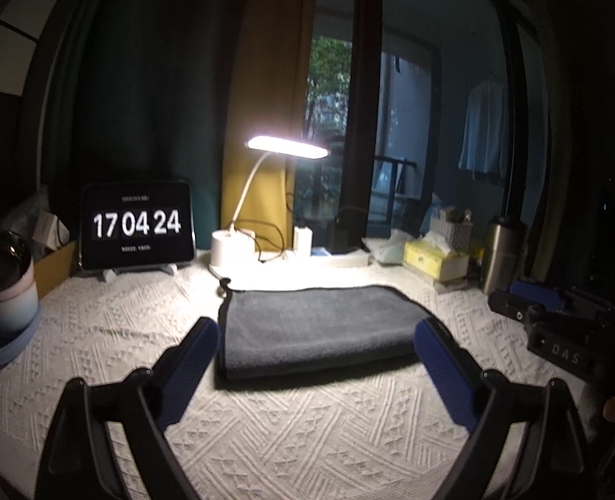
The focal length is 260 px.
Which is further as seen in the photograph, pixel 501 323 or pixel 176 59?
pixel 176 59

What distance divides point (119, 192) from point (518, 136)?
1.48 metres

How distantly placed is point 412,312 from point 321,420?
0.765ft

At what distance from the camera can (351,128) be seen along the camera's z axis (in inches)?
27.04

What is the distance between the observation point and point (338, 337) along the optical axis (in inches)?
12.27

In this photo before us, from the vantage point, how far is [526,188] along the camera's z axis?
0.96 m

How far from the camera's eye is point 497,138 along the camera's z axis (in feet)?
4.60

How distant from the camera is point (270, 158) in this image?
50.6cm

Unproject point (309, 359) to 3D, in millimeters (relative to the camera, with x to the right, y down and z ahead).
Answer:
(2, 114, 257)

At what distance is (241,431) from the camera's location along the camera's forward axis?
180mm

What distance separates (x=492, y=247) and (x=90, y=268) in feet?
2.61

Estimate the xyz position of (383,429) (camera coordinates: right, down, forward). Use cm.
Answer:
(6.8, 16.2, 19.0)

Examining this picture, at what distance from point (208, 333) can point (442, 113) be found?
269.2cm

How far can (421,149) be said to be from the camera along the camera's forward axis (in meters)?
2.24

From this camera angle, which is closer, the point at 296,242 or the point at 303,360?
the point at 303,360

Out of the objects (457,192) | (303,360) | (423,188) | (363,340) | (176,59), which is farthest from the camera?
(423,188)

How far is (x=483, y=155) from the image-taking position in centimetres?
156.5

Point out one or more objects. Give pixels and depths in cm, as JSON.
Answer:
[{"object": "white textured tablecloth", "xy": [273, 435], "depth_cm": 18.1}, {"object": "lit desk lamp", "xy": [288, 148], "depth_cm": 39.2}, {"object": "dark grey towel", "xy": [316, 328], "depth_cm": 33.2}, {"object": "tablet clock", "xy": [137, 226], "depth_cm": 44.4}]
